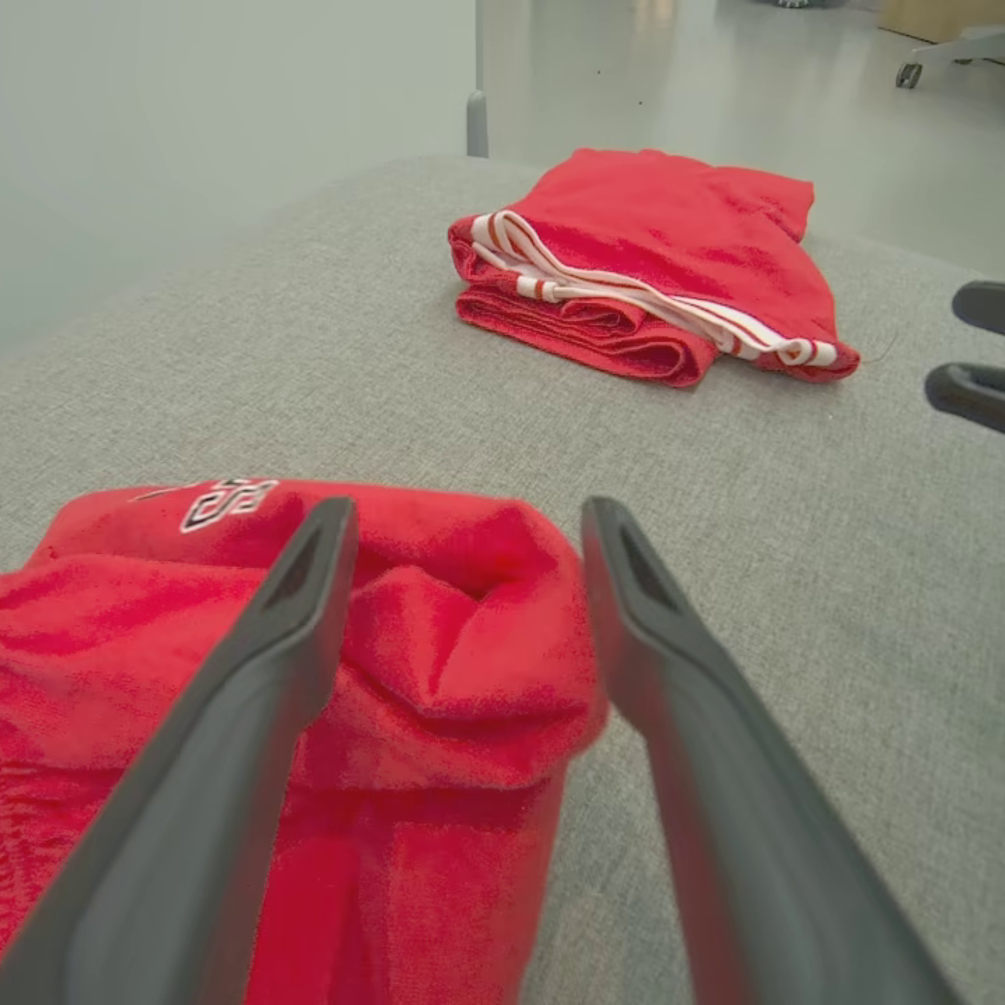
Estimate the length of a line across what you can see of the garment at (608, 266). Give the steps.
Physical size ~ 17.9 cm
Endpoints: (456, 264), (819, 271)
Apparent size = sqrt((819 - 456)**2 + (271 - 264)**2) = 363 px
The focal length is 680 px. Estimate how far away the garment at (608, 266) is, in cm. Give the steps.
Distance = focal length * physical size / apparent size = 680 * 17.9 / 363 = 33.5 cm
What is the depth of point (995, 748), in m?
0.190
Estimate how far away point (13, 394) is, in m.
0.309
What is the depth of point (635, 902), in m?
0.156
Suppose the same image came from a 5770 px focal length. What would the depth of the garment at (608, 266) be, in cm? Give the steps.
Distance = focal length * physical size / apparent size = 5770 * 17.9 / 363 = 284.5 cm
